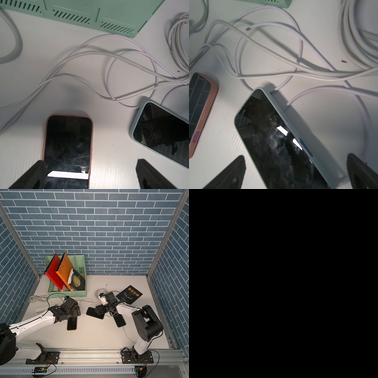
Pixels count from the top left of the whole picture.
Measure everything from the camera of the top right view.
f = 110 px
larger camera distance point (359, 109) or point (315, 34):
point (315, 34)
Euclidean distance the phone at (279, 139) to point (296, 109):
4 cm
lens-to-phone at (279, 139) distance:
13 cm
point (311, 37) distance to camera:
14 cm
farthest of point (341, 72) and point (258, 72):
point (258, 72)
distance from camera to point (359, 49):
11 cm
